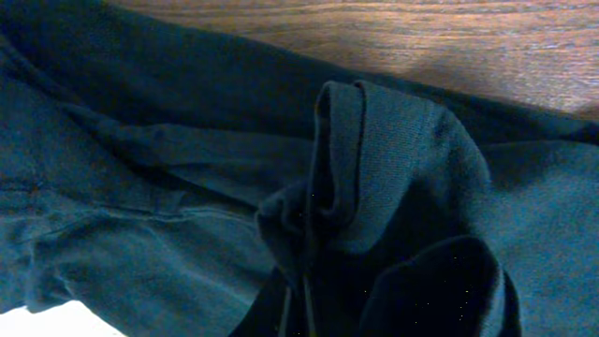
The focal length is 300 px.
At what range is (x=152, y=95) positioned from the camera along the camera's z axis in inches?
5.58

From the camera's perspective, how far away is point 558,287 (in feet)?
0.423

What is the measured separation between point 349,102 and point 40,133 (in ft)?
0.442

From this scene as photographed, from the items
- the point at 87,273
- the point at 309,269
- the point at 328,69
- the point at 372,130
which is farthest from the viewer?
the point at 87,273

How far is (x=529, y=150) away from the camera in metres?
0.119

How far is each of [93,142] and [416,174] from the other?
0.458 ft

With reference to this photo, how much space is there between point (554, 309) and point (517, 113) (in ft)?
0.286

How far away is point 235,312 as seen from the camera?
155mm

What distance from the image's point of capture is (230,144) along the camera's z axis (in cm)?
13.7

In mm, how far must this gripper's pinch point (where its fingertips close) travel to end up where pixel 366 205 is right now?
37

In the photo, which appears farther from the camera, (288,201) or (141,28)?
(141,28)

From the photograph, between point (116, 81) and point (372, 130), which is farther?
point (116, 81)

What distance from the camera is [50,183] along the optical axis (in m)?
0.136

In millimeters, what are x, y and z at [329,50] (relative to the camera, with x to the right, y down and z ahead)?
(15, -53, 136)

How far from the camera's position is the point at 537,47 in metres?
0.121

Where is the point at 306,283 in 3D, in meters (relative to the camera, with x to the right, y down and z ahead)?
(0.002, 0.029, 0.076)

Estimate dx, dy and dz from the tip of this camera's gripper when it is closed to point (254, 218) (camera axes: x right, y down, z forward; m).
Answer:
(-0.019, -0.011, 0.045)

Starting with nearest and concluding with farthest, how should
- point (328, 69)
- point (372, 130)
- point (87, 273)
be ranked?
point (372, 130) → point (328, 69) → point (87, 273)

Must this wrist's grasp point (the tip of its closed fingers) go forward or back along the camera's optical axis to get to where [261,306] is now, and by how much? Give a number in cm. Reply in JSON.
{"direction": "back", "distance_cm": 3.0}

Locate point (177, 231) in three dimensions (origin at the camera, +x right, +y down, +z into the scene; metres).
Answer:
(-0.059, 0.032, 0.150)

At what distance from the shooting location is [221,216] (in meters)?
0.142

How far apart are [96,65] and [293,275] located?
0.137 meters

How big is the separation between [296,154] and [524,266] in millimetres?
108

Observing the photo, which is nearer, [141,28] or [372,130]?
[372,130]

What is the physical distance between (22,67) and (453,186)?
0.195 meters

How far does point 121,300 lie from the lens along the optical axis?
0.510 ft

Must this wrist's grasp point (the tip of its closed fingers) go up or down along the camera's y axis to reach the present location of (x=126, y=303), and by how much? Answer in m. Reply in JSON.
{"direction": "down", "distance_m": 0.036}
